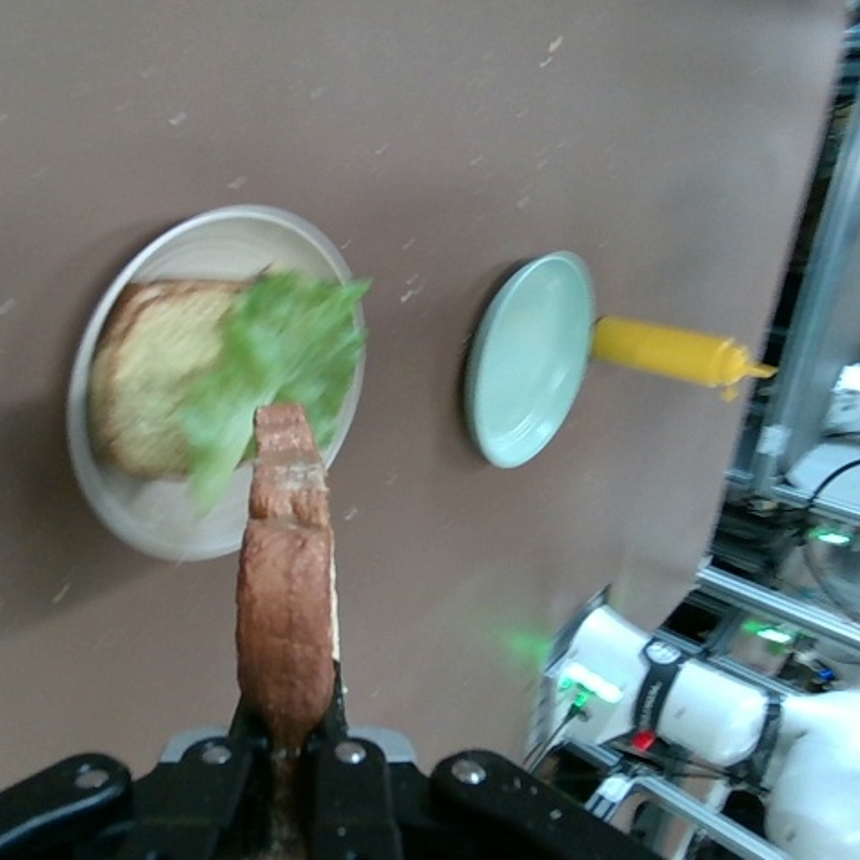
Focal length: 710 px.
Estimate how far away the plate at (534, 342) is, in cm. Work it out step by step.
Actual size ≈ 20.0 cm
Opposite edges: (493, 464), (564, 252)
Apparent size = √((564 − 493)² + (464 − 252)²) = 224 px
Depth = focal length × actual size ÷ apparent size = 710 × 20.0 ÷ 224 = 63.4 cm
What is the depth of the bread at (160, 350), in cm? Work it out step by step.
Actual size ≈ 10.0 cm
Opposite edges: (123, 468), (184, 280)
Apparent size = √((184 − 123)² + (468 − 280)²) = 198 px
Depth = focal length × actual size ÷ apparent size = 710 × 10.0 ÷ 198 = 35.9 cm
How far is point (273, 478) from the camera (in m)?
0.159
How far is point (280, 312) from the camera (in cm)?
38.7
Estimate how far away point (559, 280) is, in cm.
65.0
